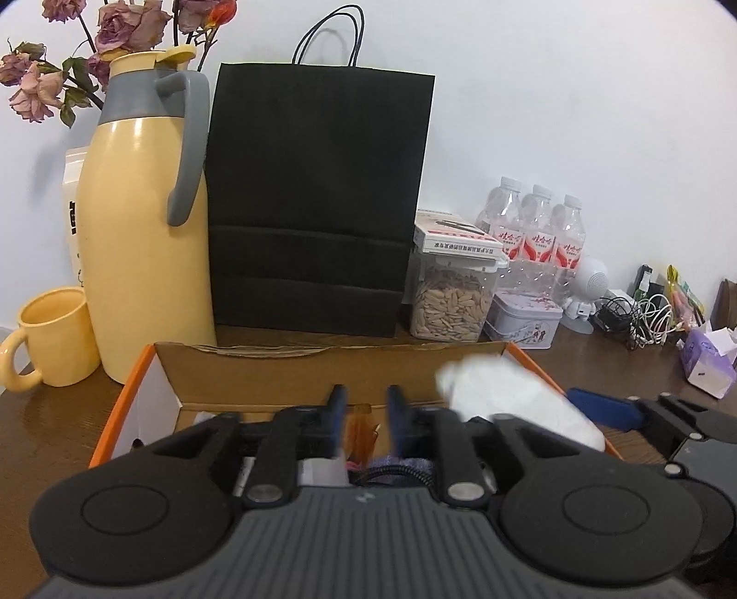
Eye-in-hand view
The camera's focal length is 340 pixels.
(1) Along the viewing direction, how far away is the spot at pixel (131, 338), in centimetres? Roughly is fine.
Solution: 26 cm
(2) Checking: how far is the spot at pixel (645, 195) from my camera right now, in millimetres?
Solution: 508 mm
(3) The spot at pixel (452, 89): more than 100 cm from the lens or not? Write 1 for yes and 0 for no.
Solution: 0
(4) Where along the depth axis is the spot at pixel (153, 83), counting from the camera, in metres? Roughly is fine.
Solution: 0.20 m
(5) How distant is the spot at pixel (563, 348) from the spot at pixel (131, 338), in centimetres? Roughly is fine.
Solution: 57 cm
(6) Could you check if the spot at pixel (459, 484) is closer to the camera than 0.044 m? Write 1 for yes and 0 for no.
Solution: 0
